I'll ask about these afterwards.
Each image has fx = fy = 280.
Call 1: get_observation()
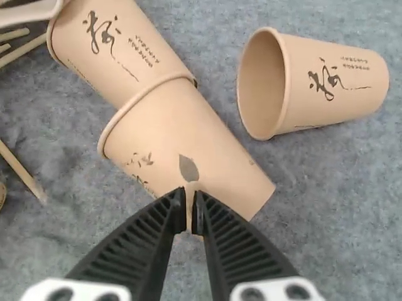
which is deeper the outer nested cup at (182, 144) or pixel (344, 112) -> Pixel (344, 112)
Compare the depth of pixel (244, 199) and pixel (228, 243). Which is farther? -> Pixel (244, 199)
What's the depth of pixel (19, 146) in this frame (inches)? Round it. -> 8 inches
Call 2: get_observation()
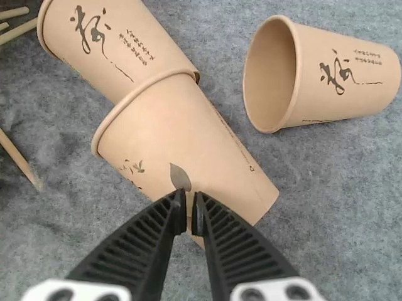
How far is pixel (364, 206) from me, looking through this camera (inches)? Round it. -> 8 inches
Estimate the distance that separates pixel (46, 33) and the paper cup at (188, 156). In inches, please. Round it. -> 4 inches
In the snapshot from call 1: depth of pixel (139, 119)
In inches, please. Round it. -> 6 inches
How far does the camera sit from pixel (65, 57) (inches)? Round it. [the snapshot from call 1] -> 6 inches
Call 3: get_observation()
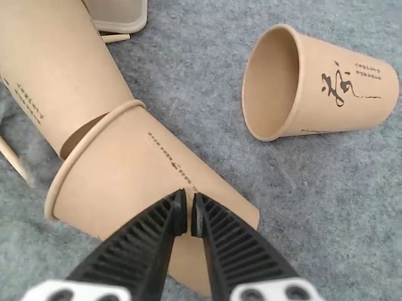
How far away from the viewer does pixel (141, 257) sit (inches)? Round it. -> 3 inches
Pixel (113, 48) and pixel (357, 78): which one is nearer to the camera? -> Pixel (357, 78)
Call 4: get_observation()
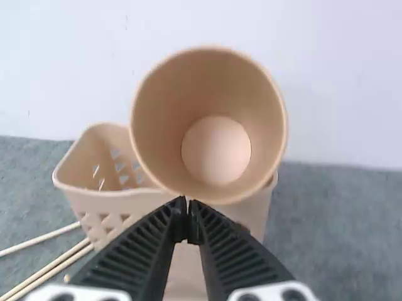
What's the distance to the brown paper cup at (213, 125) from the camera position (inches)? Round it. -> 9 inches
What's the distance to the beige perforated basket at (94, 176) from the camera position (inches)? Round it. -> 11 inches
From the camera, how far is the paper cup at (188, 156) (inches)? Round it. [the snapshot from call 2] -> 6 inches
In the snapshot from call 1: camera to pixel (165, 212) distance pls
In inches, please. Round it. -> 4 inches
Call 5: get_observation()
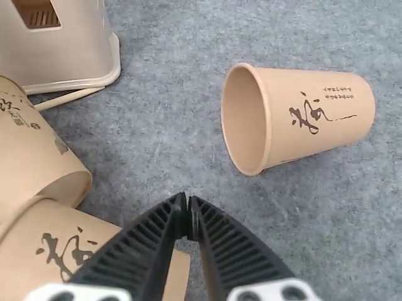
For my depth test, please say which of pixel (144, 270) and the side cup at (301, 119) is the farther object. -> The side cup at (301, 119)
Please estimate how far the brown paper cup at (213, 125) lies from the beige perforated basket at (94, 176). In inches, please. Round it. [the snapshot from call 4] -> 5 inches
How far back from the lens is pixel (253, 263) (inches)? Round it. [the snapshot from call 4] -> 3 inches
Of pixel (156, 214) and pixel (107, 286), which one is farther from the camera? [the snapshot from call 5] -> Pixel (156, 214)
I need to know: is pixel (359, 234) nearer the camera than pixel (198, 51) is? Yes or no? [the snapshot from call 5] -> Yes
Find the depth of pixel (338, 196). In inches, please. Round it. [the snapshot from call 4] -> 13 inches
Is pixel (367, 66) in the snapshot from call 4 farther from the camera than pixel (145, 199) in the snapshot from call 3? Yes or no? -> Yes
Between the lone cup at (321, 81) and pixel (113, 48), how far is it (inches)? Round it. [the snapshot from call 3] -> 6 inches
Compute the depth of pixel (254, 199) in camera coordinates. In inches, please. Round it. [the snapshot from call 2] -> 6 inches
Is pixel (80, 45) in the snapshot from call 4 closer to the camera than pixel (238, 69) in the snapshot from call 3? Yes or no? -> No
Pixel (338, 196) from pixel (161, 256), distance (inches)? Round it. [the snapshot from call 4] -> 12 inches
